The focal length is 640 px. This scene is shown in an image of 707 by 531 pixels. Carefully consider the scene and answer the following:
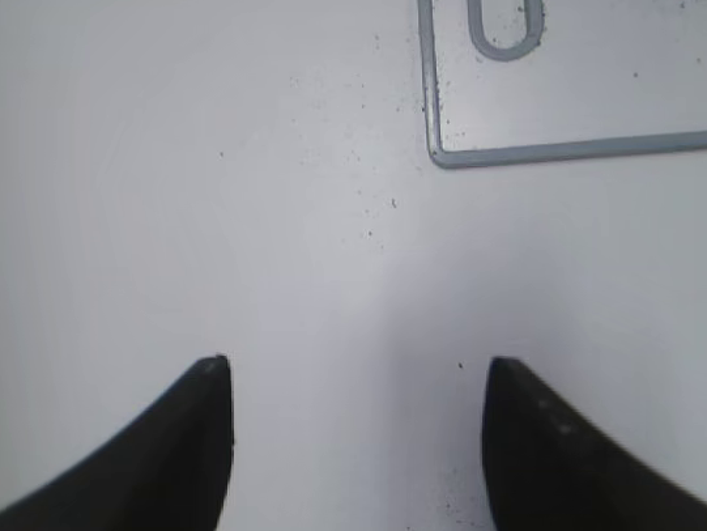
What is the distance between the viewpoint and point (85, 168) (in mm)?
385

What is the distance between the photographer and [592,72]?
1.140ft

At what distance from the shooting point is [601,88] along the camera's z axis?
0.347m

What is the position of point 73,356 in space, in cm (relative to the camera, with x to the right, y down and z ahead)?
(-16.5, 5.3, 38.1)

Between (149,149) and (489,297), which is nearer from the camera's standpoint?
(489,297)

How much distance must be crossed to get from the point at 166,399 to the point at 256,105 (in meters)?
0.299

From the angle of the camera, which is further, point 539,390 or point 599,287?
point 599,287

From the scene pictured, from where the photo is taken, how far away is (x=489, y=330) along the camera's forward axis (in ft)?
1.159

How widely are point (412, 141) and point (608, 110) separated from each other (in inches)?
4.17

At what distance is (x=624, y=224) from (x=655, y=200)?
0.067ft

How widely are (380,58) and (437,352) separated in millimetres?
171

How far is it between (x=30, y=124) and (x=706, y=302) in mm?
399

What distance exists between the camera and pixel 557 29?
1.149ft

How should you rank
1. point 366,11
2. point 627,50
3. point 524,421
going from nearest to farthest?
point 524,421 → point 627,50 → point 366,11

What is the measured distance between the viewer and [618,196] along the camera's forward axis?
0.349 meters

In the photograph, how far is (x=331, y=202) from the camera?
0.367 m

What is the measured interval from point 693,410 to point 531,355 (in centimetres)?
8.4

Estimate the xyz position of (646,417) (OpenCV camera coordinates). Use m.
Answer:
(0.152, 0.079, 0.342)

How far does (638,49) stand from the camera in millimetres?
345

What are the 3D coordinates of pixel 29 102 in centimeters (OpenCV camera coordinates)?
(-19.9, -10.0, 39.1)

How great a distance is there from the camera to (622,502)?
0.075 meters

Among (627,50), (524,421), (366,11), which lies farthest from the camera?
(366,11)

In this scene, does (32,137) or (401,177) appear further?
(32,137)
